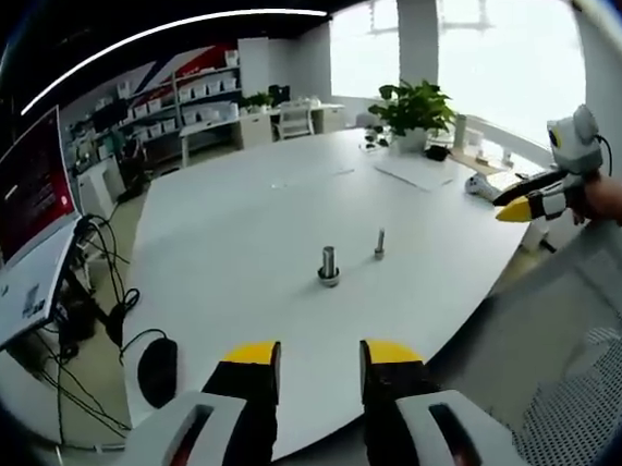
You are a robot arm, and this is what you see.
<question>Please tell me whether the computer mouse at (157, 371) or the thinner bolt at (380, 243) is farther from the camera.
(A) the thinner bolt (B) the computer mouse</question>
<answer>A</answer>
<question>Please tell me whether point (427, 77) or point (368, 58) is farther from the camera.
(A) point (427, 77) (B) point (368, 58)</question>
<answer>B</answer>
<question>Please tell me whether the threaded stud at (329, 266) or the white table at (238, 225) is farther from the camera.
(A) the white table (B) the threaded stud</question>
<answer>A</answer>
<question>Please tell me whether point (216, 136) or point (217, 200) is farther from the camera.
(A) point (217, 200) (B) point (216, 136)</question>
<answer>B</answer>
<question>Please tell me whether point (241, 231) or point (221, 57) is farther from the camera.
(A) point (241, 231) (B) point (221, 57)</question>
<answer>B</answer>
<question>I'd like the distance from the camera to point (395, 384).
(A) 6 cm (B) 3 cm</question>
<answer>A</answer>
